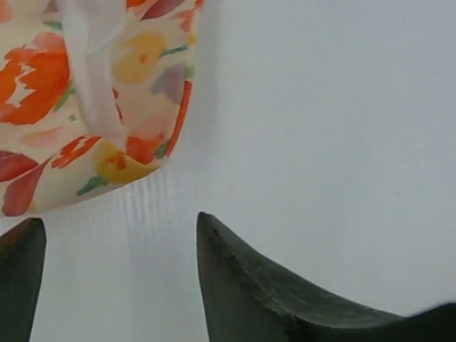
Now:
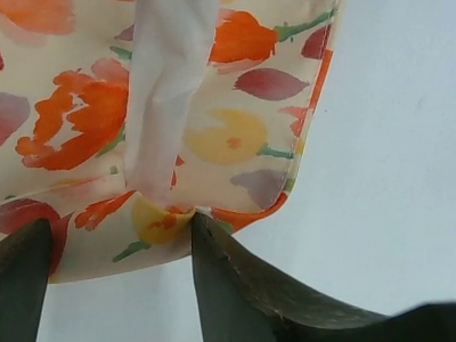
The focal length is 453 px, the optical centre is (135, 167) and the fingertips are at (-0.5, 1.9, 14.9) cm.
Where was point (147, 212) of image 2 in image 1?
[107, 150]
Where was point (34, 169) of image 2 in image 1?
[2, 123]
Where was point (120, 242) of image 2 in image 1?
[81, 178]
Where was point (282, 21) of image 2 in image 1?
out of view
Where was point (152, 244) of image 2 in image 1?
[108, 179]
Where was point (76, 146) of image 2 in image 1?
[33, 102]
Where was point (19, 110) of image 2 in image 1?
out of view
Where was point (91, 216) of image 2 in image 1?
[66, 159]
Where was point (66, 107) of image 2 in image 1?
[17, 73]
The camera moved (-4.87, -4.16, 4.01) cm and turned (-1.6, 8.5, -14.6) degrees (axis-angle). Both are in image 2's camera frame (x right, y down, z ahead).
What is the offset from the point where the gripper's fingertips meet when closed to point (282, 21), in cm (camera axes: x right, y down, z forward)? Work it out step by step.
In image 1: out of view, so can't triangulate
Depth ≈ 16.5 cm
Right of the camera = (x - centre x) * depth / focal length = (282 - 135) * 16.5 / 453 = 5.4 cm
Down from the camera = (y - centre y) * depth / focal length = (21 - 167) * 16.5 / 453 = -5.3 cm
From the fingertips = (right, down, depth) - fingertips = (5.4, -5.3, 16.5) - (-0.5, 1.9, 14.9) = (5.9, -7.2, 1.6) cm
Between the fingers? no
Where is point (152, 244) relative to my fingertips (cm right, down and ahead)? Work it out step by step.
In image 1: (108, 179)
Lens distortion: small
With the camera's turn undone = (108, 179) rotated by (1.6, -8.5, 14.6) degrees = (40, 151)
Shift in x = 40 - 152 = -112 px
Pixels from centre = 40 - 135 = -95 px
Depth = (focal length * move right - pixels from centre * move ahead) / shift = (453 * (-4.87) - (-95) * 4.01) / (-112) = (-2206.11 - (-380.95)) / (-112) = -1825.16 / (-112) = 16.3 cm
Right of the camera = (x - centre x) * depth / focal length = (152 - 135) * 16.3 / 453 = 0.6 cm
Down from the camera = (y - centre y) * depth / focal length = (244 - 167) * 16.3 / 453 = 2.8 cm
From the fingertips = (right, down, depth) - fingertips = (0.6, 2.8, 16.3) - (-0.5, 1.9, 14.9) = (1.1, 0.9, 1.4) cm
Between the fingers? maybe
